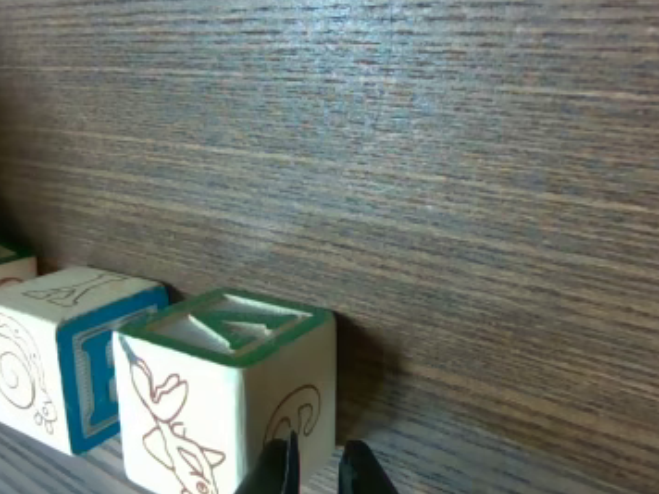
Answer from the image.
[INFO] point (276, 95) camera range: 0.111 metres.
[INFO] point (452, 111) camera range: 0.095 metres.
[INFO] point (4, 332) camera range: 0.122 metres.
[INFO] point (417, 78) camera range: 0.097 metres.
